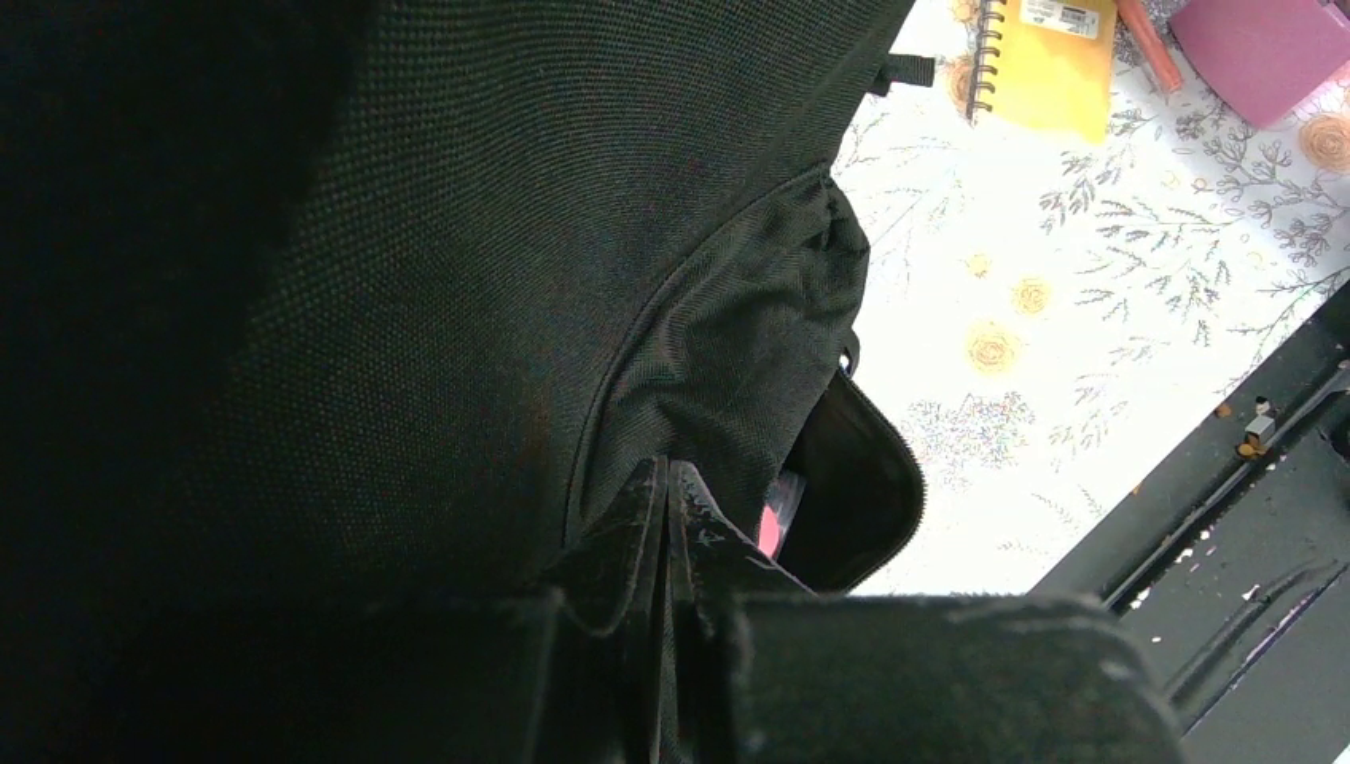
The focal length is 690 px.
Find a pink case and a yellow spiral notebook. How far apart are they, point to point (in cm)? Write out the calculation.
Pink case: at (1263, 46), depth: about 39.4 cm
Yellow spiral notebook: at (1043, 48), depth: about 42.9 cm
Gap across the image: about 11.0 cm
Depth gap = 42.9 - 39.4 = 3.5 cm
Total distance = sqrt(gap across the image^2 + depth gap^2) = sqrt(11.0^2 + 3.5^2) = 11.5 cm
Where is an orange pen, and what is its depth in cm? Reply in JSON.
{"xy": [1169, 86], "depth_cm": 42.7}
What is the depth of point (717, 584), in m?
0.081
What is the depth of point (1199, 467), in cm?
38.9
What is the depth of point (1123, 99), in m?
0.426
